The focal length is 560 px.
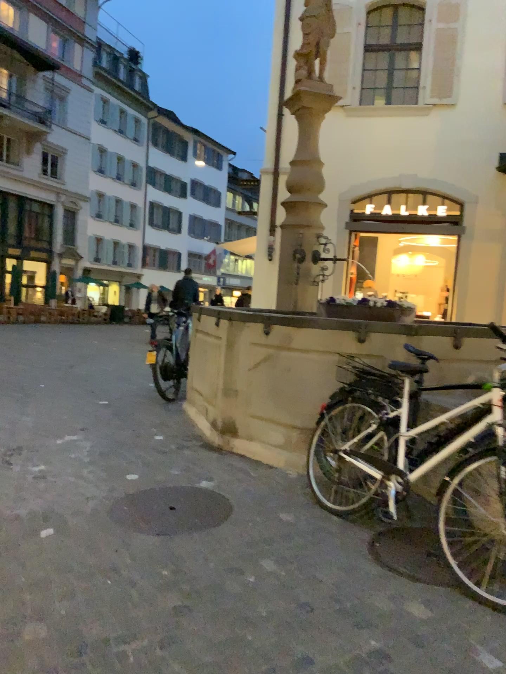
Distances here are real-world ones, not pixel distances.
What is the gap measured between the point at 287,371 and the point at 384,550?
5.22 ft

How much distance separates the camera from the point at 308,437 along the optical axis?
13.0 feet

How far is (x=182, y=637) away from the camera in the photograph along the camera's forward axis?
2072 millimetres

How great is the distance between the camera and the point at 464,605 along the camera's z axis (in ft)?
7.68

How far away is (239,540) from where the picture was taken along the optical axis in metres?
2.86

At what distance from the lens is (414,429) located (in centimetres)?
299

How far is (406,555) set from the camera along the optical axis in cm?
273

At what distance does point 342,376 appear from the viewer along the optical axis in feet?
12.5

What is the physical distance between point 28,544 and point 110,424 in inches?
88.7

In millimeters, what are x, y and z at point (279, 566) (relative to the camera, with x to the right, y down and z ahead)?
(127, 1102, 2607)

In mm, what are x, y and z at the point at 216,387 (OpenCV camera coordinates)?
(-291, 466, 4539)

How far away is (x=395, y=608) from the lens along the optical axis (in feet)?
7.54

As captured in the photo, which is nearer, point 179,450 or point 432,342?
point 432,342

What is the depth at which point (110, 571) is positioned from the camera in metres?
2.51

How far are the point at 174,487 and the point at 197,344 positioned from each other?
151cm

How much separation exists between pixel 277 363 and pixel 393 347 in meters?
0.85

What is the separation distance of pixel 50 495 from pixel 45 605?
3.92ft

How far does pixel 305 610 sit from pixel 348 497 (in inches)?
43.2

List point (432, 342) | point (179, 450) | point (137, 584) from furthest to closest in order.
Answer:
point (179, 450) → point (432, 342) → point (137, 584)

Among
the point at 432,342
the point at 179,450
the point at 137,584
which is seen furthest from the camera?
the point at 179,450

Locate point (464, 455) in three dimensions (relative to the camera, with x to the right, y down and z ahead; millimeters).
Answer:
(1060, 631, 2803)

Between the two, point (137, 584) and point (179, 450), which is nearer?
point (137, 584)
